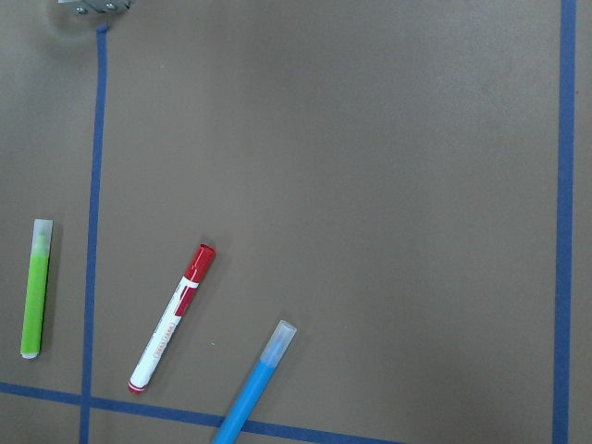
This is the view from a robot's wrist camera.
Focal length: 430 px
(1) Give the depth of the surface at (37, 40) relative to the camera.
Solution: 43.4 centimeters
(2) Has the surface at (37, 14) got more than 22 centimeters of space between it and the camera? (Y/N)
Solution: Y
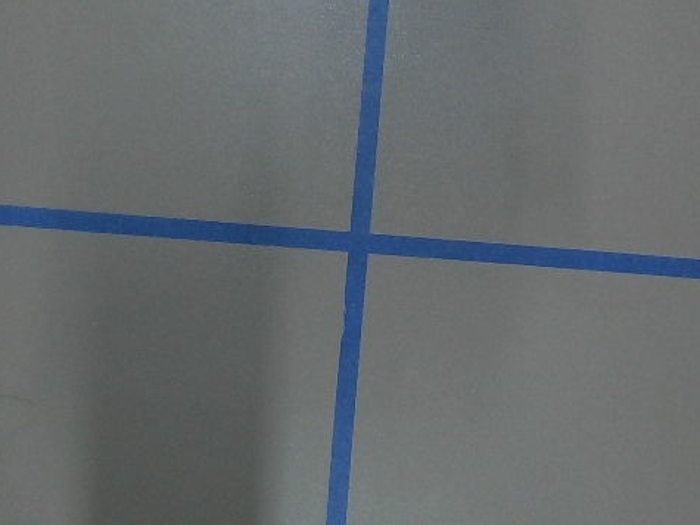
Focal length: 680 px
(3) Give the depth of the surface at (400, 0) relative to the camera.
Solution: 35.3 centimeters
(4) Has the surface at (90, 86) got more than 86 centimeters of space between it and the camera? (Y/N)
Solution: N
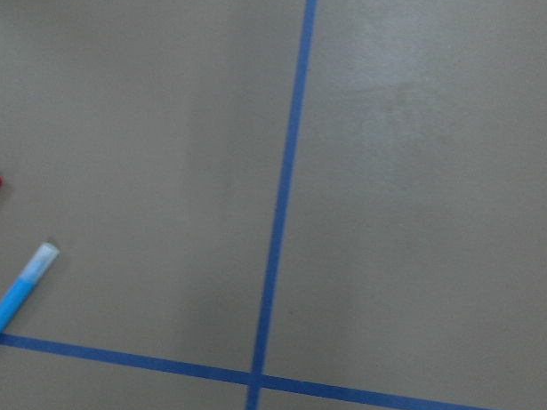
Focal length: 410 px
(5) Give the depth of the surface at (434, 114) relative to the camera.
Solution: 35.1 centimeters
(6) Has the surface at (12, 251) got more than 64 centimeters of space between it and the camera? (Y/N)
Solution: N
